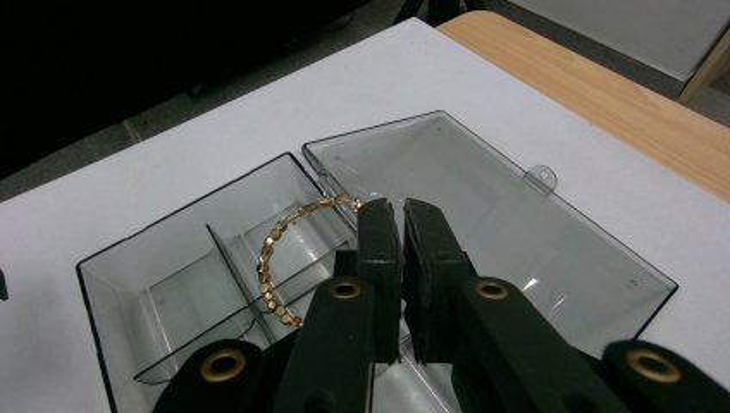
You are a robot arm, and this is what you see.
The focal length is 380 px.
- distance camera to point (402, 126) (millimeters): 274
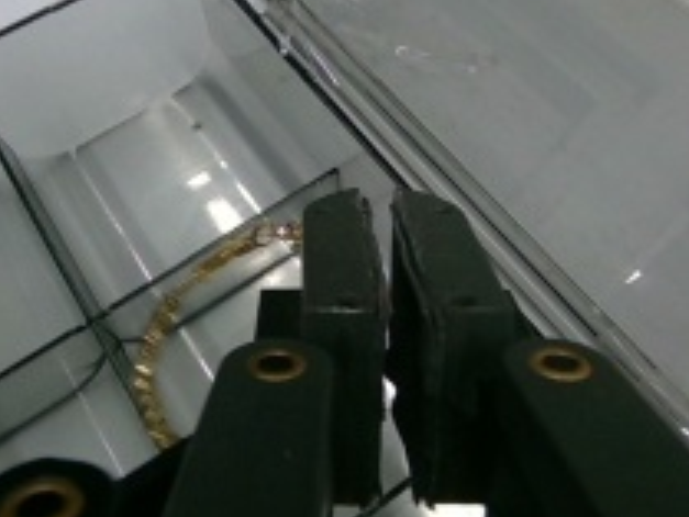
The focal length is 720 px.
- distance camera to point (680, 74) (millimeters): 188
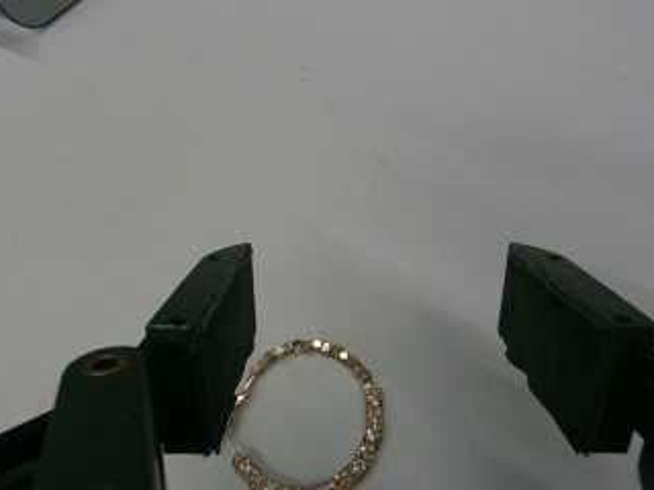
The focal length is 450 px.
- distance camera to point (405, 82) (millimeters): 183
